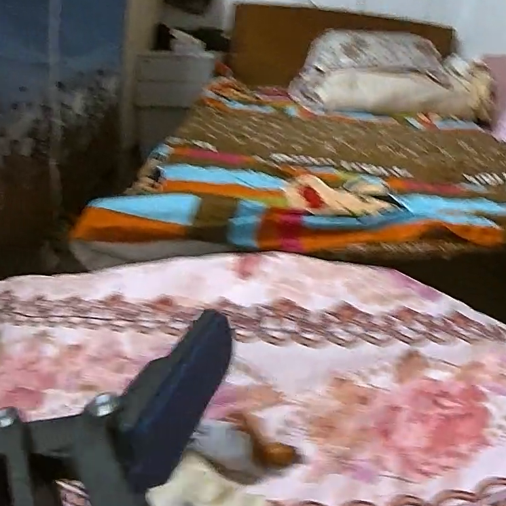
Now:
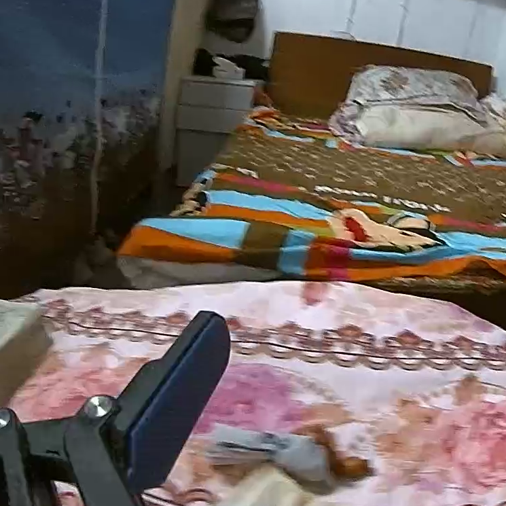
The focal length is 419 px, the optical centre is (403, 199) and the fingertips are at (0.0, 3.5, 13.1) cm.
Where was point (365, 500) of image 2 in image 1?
[292, 491]
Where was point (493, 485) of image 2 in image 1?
[433, 473]
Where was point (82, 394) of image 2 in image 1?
[22, 385]
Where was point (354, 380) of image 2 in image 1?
[285, 359]
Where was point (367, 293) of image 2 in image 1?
[304, 264]
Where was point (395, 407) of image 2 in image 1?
[329, 387]
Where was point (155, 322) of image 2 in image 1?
[91, 306]
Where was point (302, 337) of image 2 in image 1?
[233, 315]
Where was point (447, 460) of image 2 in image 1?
[384, 445]
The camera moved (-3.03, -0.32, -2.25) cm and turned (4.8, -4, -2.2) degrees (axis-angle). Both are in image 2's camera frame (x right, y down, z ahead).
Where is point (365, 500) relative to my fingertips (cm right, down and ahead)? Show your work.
Match in image 1: (292, 491)
Lens distortion: too large to triangulate
Estimated depth: about 18.2 cm
Right of the camera: about -2.1 cm
Down from the camera: about 16.3 cm
From the fingertips = (right, down, depth) - fingertips = (-2.1, 16.3, 18.2) - (0.0, 3.5, 13.1) = (-2.1, 12.8, 5.1) cm
Between the fingers? no
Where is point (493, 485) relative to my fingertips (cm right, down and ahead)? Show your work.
Match in image 1: (433, 473)
Lens distortion: too large to triangulate
Estimated depth: about 20.1 cm
Right of the camera: about 5.3 cm
Down from the camera: about 17.0 cm
From the fingertips = (right, down, depth) - fingertips = (5.3, 17.0, 20.1) - (0.0, 3.5, 13.1) = (5.3, 13.5, 7.0) cm
Between the fingers? no
